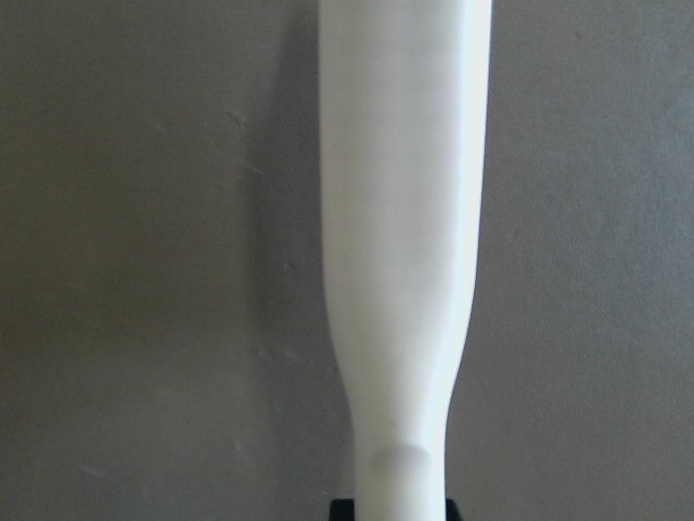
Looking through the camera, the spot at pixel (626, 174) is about eight inches away.
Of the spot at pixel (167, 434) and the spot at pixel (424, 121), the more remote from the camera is the spot at pixel (167, 434).
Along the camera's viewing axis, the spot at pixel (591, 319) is eight inches out.
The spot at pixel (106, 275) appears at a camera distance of eight inches.
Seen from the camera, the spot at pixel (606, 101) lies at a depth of eight inches.
